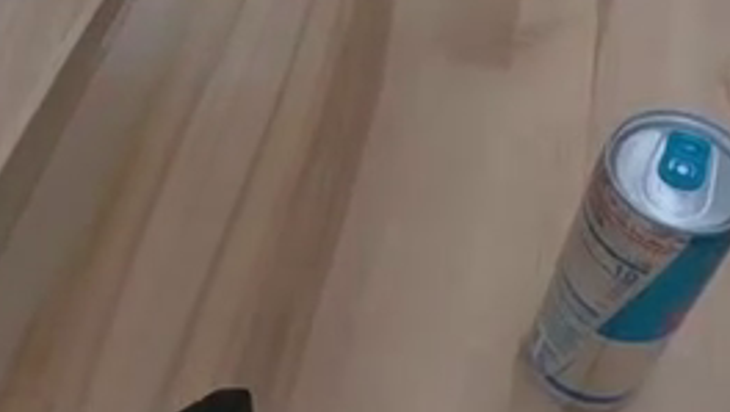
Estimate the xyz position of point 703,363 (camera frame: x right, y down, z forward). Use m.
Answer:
(0.154, 0.072, 0.391)

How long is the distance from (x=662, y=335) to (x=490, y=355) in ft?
0.301

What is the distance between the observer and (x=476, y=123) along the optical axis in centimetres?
47.5

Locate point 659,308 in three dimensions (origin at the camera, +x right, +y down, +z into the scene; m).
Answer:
(0.102, 0.035, 0.301)

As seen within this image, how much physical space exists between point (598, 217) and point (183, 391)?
0.188 meters

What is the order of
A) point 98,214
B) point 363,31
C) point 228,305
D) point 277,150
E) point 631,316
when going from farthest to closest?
point 363,31
point 277,150
point 98,214
point 228,305
point 631,316

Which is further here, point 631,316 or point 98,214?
point 98,214

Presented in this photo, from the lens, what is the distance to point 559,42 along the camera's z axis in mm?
515

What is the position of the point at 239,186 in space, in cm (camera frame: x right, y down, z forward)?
(-5.9, -0.8, 44.2)

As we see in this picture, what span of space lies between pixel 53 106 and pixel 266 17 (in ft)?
0.827

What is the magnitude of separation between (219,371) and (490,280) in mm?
129

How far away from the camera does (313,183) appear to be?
17.52 inches

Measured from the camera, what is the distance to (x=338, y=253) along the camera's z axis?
42.0cm

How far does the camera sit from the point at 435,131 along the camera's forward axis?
1.539ft

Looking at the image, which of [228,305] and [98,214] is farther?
[98,214]

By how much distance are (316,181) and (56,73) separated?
0.183 m

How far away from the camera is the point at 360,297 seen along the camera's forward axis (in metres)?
0.406

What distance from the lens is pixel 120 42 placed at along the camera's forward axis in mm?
498

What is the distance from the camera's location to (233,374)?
14.99 inches

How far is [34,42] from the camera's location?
28.5cm

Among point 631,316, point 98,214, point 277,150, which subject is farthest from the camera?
point 277,150

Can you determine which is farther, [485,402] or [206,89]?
[206,89]

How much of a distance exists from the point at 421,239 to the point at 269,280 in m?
0.074
